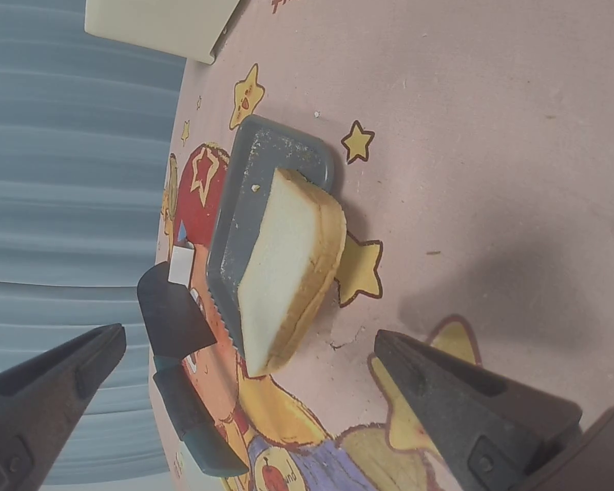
The depth at the spot at (387,120) is 110 mm.
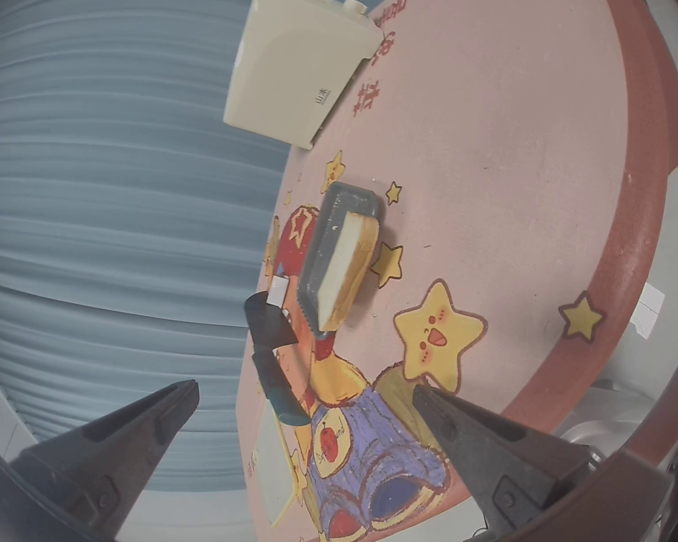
The depth at the spot at (147,369) is 1029 mm.
